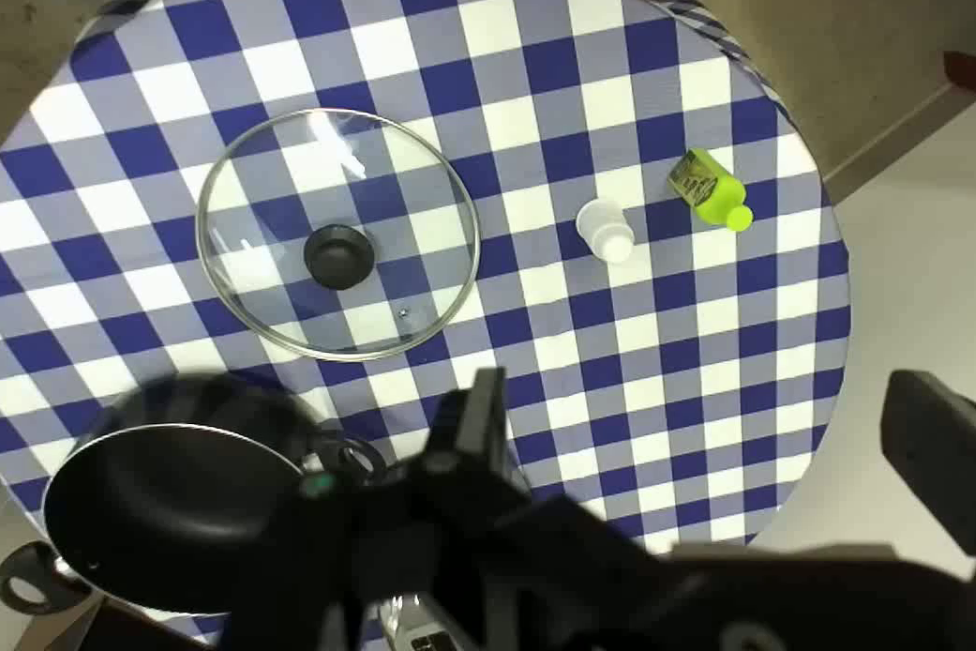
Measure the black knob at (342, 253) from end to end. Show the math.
Physical size ≈ 5.5 cm
Edge pixels: (309, 270), (369, 240)
Size in pixels = √((369 - 309)² + (270 - 240)²) = 67 px
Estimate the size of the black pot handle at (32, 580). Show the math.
Physical size ≈ 7.5 cm
Edge pixels: (9, 555), (61, 610)
Size in pixels = √((61 - 9)² + (610 - 555)²) = 76 px
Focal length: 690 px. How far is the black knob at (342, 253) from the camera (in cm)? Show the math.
Depth = focal length · physical size / size in pixels = 690 · 5.5 / 67 = 56.6 cm
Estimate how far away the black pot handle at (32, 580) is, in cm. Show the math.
Depth = focal length · physical size / size in pixels = 690 · 7.5 / 76 = 68.1 cm
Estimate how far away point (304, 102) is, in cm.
56.3
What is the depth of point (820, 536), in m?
0.93
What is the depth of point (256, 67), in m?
0.55
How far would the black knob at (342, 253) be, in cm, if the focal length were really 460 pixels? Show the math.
Depth = focal length · physical size / size in pixels = 460 · 5.5 / 67 = 37.8 cm
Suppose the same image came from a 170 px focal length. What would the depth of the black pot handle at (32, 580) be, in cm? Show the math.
Depth = focal length · physical size / size in pixels = 170 · 7.5 / 76 = 16.8 cm
